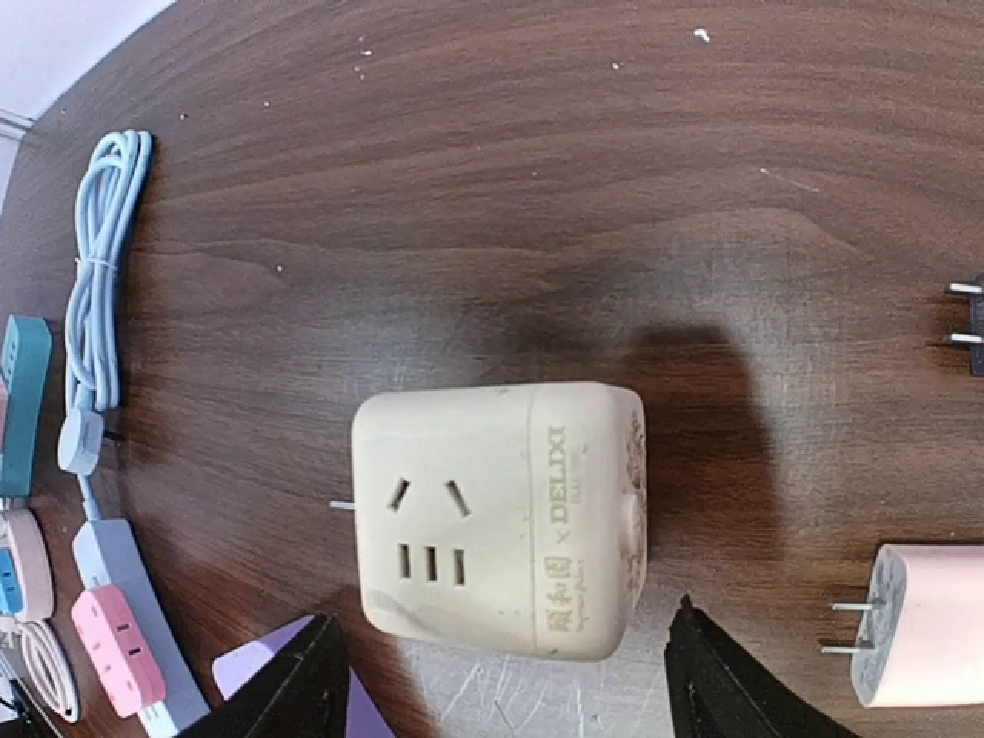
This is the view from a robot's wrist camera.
### For an arm entering from the right edge of the camera's view, which of the pale pink adapter located at column 924, row 577 or the cream cube adapter located at column 500, row 495 is first in line?
the pale pink adapter

### Tracing a straight line with your finger from the pale pink adapter located at column 924, row 577 toward the cream cube adapter located at column 500, row 495, do you move left or right?
left

